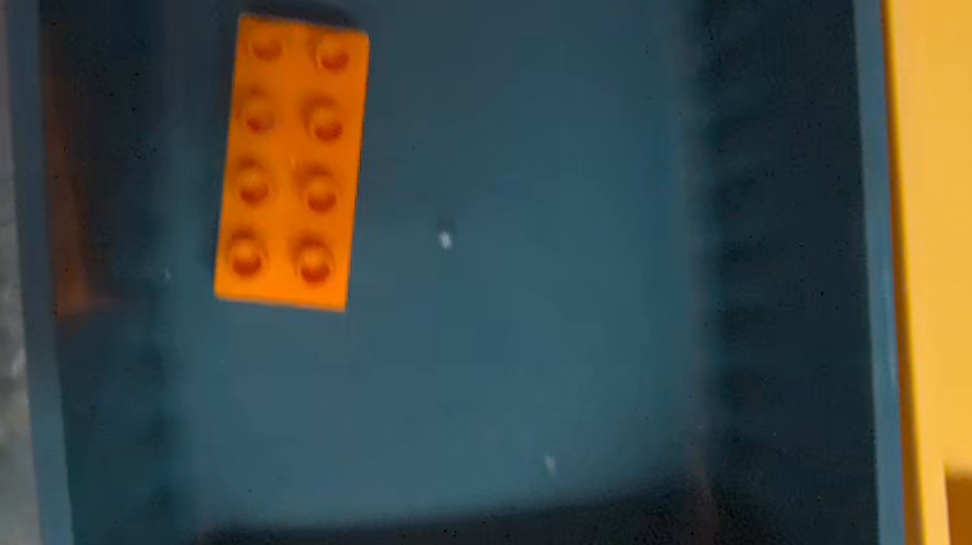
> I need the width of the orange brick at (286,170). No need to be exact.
3 cm
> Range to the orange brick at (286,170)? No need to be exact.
21 cm
